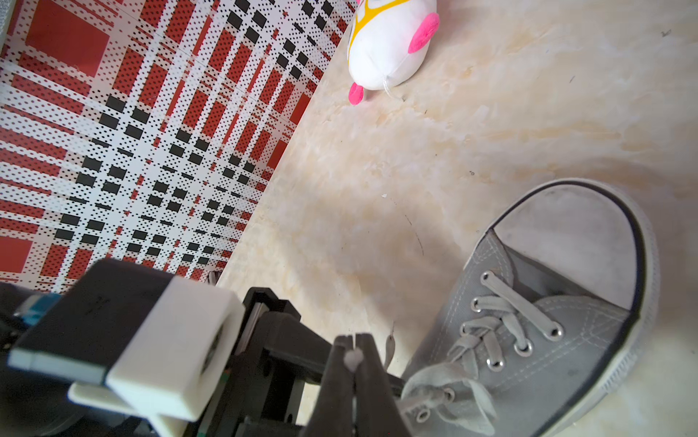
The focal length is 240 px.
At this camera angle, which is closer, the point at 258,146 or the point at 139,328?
the point at 139,328

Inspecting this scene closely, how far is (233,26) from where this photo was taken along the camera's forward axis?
1.495 ft

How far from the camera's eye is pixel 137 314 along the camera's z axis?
7.0 cm

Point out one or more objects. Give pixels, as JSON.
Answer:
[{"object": "lace", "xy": [471, 376]}]

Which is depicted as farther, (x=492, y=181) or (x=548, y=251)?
(x=492, y=181)

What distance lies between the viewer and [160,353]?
67 mm

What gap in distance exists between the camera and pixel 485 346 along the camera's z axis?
0.456 feet

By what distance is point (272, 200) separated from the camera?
1.625 feet

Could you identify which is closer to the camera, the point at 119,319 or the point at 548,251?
the point at 119,319

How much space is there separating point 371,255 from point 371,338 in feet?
0.609

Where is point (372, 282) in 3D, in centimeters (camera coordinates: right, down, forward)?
(2.4, 6.8, 26.7)

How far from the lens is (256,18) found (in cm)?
46.8

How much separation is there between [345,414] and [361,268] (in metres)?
0.221

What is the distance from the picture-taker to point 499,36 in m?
0.247

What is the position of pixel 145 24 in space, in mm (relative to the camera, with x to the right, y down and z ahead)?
(-335, -289, 397)

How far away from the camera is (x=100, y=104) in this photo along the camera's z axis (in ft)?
1.336

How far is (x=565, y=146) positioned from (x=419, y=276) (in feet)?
0.483

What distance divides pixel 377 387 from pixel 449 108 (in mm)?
266
